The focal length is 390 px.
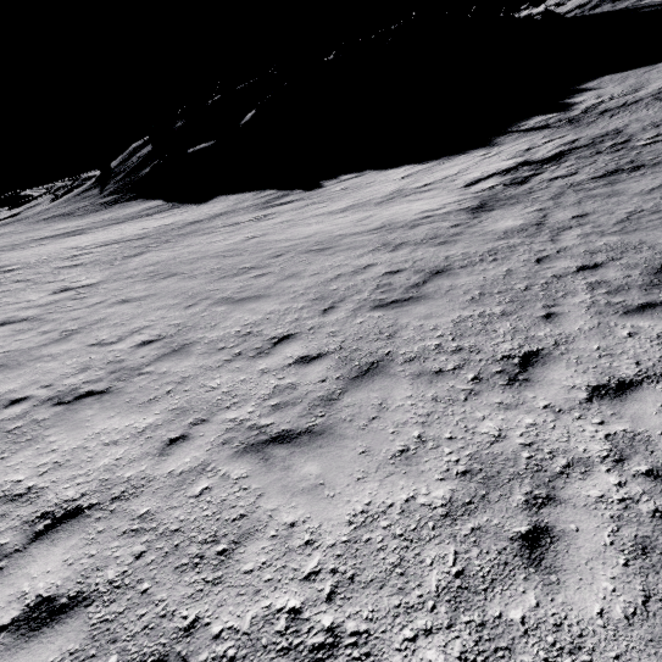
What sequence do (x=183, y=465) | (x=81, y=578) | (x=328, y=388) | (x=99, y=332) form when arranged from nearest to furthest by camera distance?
(x=81, y=578) < (x=183, y=465) < (x=328, y=388) < (x=99, y=332)

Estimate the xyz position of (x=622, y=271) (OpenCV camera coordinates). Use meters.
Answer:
(5.46, -1.13, 7.19)

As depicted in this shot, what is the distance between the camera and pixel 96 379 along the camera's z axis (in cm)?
728

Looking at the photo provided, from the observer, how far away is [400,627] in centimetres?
271

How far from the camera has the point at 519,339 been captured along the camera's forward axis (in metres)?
5.83

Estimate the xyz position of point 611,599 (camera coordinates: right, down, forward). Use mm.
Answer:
(1875, 1785, 2638)

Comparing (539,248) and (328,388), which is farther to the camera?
(539,248)

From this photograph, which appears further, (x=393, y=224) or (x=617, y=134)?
(x=617, y=134)

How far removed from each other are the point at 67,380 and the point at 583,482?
27.1 ft

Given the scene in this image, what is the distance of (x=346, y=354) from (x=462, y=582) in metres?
3.85

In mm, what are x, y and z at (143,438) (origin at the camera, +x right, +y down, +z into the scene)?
(-2488, 1415, 5274)

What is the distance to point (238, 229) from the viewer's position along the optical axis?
20.4m

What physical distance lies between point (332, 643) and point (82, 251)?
1058 inches

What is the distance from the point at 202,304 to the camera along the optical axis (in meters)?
10.2

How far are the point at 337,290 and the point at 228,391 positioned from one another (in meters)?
4.11

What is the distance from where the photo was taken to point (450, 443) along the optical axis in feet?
13.9

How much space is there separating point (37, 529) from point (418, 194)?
18.4m

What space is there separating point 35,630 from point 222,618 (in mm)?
1524

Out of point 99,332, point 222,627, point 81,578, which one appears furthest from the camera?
point 99,332

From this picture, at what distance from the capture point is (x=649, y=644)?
2.39 metres

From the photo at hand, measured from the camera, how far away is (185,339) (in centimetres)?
824

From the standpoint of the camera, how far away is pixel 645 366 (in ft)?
15.6

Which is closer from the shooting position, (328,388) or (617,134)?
(328,388)
